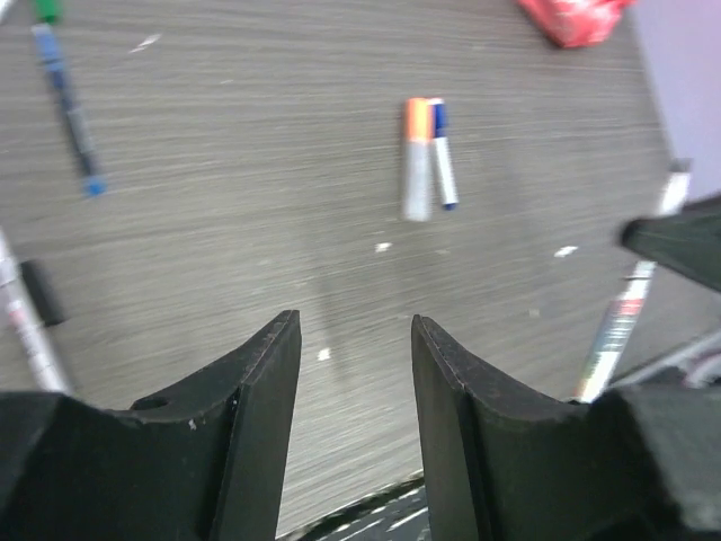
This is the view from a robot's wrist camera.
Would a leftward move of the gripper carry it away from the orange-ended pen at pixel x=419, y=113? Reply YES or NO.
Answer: YES
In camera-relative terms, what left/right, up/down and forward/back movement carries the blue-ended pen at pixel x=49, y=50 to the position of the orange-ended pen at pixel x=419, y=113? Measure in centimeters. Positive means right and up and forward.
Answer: [26.3, -0.1, 11.7]
